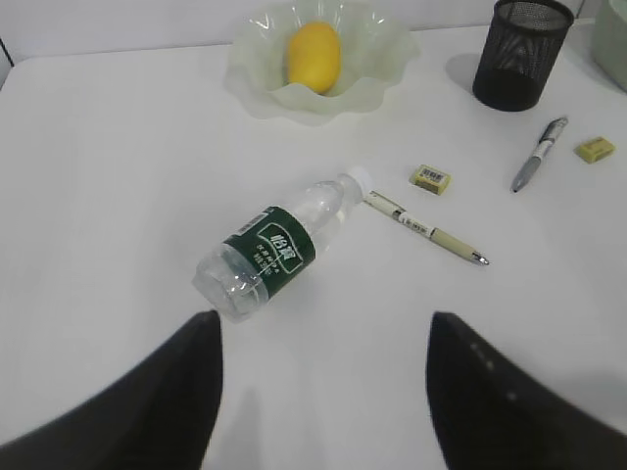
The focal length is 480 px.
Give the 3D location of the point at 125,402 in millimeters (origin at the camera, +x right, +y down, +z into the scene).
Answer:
(-30, 30, 78)

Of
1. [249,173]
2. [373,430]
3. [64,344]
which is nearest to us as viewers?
[373,430]

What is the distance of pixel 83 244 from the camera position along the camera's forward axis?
1.433 ft

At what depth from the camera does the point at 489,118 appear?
556 mm

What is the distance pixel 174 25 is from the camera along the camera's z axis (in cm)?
62.9

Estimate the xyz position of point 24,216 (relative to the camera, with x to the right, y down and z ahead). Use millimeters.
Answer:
(-273, 0, 458)

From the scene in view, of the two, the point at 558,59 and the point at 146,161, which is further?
the point at 558,59

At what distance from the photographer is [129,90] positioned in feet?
1.93

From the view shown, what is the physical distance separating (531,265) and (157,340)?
1.049 ft

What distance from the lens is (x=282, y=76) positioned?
59.1cm

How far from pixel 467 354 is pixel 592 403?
321mm

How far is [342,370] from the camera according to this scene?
1.184ft

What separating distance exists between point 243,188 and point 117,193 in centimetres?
12.4

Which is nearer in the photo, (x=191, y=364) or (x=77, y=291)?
(x=191, y=364)

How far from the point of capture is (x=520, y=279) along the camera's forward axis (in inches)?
16.30

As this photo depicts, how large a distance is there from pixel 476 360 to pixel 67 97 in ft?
2.00

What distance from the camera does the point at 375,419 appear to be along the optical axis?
1.111ft

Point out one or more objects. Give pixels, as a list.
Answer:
- water bottle (278, 246)
